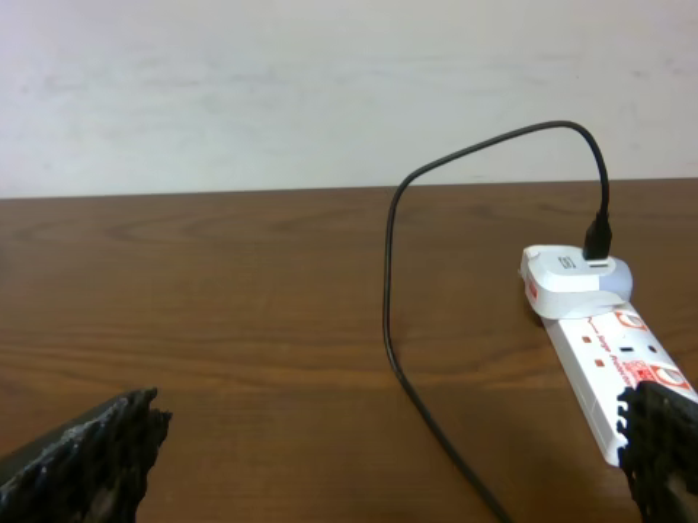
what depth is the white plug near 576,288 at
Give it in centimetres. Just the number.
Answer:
32.3
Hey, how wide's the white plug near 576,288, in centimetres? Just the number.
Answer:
7.2
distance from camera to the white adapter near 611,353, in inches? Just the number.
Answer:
11.7
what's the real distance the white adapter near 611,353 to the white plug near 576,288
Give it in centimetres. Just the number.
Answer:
4.9
